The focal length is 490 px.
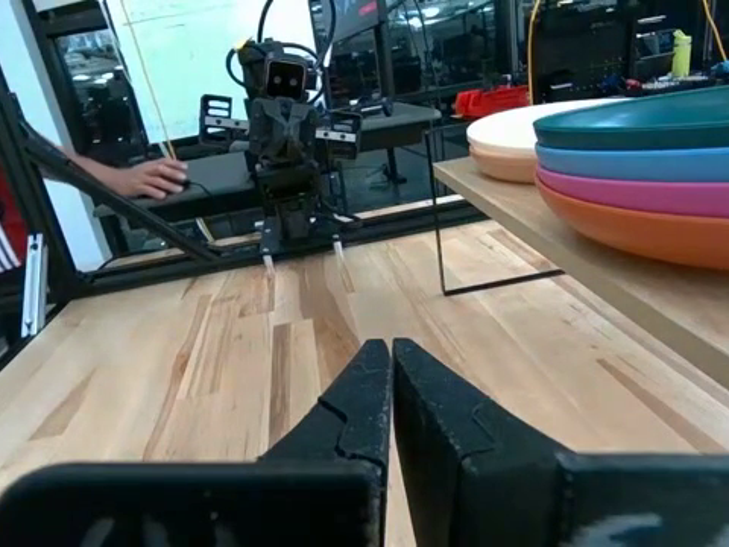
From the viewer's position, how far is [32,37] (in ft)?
10.153

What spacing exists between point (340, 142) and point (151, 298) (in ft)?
1.141

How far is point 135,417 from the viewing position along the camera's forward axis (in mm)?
420

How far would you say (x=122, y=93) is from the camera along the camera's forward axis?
3271 millimetres

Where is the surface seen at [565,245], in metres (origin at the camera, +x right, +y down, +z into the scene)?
(0.098, -0.014, 0.244)

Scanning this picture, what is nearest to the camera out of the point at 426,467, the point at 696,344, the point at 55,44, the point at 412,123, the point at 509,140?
the point at 426,467

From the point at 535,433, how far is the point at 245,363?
440mm

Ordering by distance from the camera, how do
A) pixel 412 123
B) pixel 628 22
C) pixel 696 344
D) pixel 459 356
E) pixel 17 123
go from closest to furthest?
pixel 696 344, pixel 459 356, pixel 17 123, pixel 412 123, pixel 628 22

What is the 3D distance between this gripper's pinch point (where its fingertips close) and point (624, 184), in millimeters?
126

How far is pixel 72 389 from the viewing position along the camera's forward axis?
1.561ft

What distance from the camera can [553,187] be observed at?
0.737 feet

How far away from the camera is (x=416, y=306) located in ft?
1.774

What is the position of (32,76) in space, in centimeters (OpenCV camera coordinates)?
(-215.1, -127.4, 307.8)

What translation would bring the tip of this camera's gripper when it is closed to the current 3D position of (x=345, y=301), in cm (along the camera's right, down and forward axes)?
(-2.9, 1.4, 47.1)

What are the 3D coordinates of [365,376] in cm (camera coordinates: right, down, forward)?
(0.0, 1.7, 8.4)

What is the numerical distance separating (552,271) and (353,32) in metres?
0.824

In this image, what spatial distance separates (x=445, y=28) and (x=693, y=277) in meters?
3.580

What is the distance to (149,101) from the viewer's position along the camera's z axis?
3.127m

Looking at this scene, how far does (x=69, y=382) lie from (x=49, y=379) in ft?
0.095

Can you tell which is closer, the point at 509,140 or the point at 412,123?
the point at 509,140

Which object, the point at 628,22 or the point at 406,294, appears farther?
the point at 628,22

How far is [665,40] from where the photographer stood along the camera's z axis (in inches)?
103.61

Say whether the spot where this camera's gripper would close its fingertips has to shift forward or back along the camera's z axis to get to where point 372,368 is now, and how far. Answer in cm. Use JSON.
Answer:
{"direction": "back", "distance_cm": 2.3}

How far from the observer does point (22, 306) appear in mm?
706

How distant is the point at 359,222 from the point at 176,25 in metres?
2.881

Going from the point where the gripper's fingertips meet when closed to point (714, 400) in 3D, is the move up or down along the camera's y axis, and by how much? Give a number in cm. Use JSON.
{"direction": "down", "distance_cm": 6.9}

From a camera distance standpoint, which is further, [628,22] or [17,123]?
[628,22]
